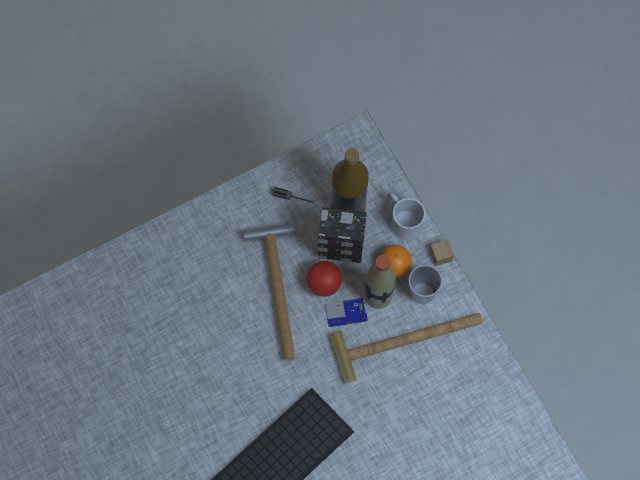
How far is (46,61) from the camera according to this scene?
4.869m

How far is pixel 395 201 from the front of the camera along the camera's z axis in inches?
152.39

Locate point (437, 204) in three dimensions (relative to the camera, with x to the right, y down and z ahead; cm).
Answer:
(31.1, -9.4, 474.3)

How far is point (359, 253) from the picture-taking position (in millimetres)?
3831

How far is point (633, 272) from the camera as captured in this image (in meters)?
4.686

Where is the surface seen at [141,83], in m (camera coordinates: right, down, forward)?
(-0.483, -0.424, 4.850)

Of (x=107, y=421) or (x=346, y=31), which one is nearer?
(x=107, y=421)

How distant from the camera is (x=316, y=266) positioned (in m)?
3.821

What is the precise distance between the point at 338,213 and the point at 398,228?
0.162 m

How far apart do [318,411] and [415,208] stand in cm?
49.6

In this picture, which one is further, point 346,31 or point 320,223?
point 346,31

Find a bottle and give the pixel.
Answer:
(350, 183)

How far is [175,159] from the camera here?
477.9 cm

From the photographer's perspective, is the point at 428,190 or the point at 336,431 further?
the point at 428,190

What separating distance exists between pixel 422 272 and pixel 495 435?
1.240 ft

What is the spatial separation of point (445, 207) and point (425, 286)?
894mm

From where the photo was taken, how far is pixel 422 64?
4.876 meters

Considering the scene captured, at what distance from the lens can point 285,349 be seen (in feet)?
12.476
